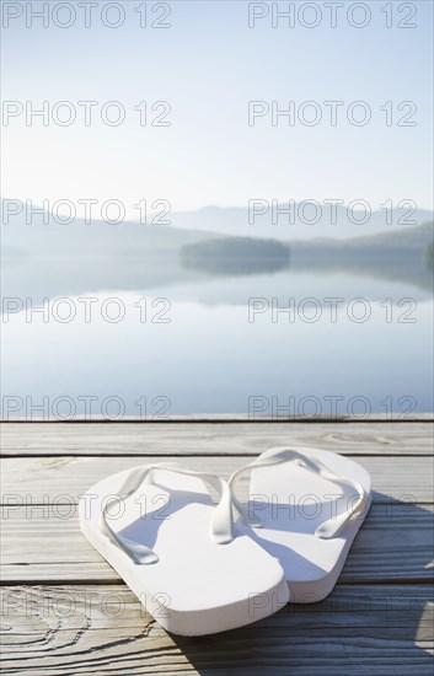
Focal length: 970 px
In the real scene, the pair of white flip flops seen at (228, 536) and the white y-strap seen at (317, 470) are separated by 146 mm, point to point.
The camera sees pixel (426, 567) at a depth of 685 mm.
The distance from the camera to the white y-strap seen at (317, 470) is 779 mm.
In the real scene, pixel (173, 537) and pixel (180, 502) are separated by 62 mm, point to point.
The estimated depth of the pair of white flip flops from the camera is 657 mm.
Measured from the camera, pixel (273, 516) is 715 mm away.
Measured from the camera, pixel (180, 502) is 730 mm away.
